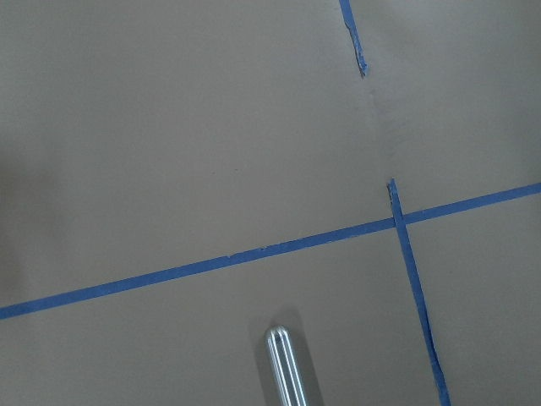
Q: How far does the spot at pixel (x=219, y=372) lie from the point of view of this shot in metres? Just the number.
A: 0.35
Q: How far does the spot at pixel (x=502, y=106) lie from the point of view of this shot in metres? Just the number.
A: 0.40
Q: How far does the spot at pixel (x=316, y=79) lie from the point of view of this shot in metres? Just the number.
A: 0.38
